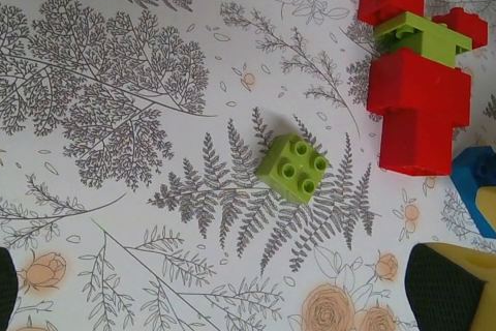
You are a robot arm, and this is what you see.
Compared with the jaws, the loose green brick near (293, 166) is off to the right.
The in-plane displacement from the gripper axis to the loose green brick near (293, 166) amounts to 5 cm to the right and 6 cm down.
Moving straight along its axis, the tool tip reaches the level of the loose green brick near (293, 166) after 13 cm.
